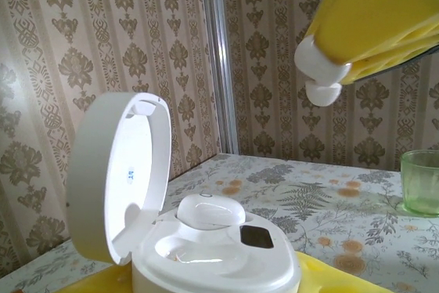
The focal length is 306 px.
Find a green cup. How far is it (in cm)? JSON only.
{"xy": [429, 180], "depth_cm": 46.0}
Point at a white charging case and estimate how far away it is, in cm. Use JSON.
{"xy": [218, 278], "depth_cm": 6.7}
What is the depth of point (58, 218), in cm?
55.7
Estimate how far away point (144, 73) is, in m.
0.69
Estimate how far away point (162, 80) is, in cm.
73.4
